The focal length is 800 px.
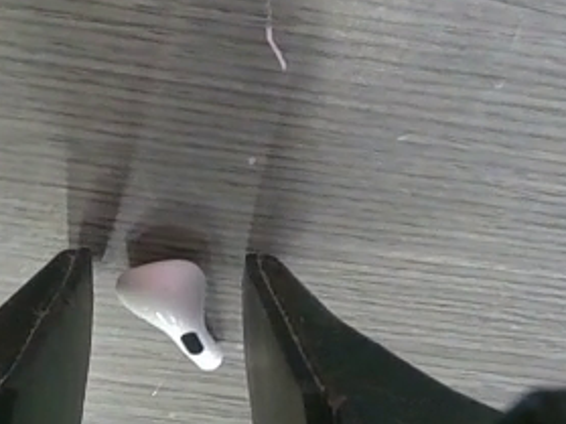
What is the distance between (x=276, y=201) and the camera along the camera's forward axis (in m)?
0.145

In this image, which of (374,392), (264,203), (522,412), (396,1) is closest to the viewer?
(522,412)

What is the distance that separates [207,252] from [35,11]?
57mm

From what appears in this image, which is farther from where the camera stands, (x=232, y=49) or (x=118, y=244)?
(x=118, y=244)

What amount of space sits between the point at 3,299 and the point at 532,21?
109 millimetres

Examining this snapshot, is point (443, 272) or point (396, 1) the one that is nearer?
point (396, 1)

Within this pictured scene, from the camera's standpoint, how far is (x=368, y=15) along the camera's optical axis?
0.400ft

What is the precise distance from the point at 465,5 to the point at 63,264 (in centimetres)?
7.6

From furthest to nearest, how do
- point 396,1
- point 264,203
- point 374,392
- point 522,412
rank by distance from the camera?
1. point 264,203
2. point 396,1
3. point 374,392
4. point 522,412

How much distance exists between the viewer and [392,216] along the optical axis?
5.87 inches

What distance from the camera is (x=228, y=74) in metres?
0.126

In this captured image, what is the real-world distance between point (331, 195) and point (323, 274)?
20 mm

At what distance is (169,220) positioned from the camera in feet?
0.477

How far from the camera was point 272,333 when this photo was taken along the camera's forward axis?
10.4 centimetres

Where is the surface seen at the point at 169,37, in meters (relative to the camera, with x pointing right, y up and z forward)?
(-0.018, 0.027, 0.121)

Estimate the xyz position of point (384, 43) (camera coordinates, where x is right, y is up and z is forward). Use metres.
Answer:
(0.016, 0.026, 0.126)

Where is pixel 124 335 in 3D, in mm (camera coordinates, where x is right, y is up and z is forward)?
(-33, -26, 165)

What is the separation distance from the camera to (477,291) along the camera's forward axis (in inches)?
6.47

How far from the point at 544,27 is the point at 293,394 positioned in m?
0.074

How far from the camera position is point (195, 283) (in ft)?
0.491

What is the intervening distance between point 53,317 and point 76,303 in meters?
0.015

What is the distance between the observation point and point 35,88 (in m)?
0.124
